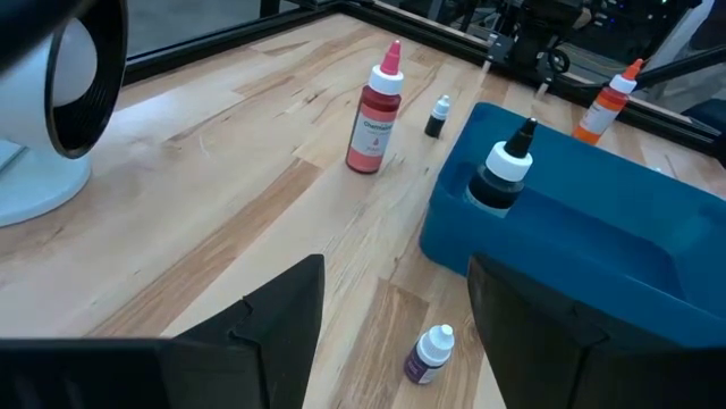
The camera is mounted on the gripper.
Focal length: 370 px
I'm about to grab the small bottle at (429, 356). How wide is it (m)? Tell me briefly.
Around 0.018 meters across.
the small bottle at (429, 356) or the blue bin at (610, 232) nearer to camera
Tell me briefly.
Closer: the small bottle
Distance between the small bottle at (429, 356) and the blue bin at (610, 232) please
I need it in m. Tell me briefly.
Approximately 0.292 meters.
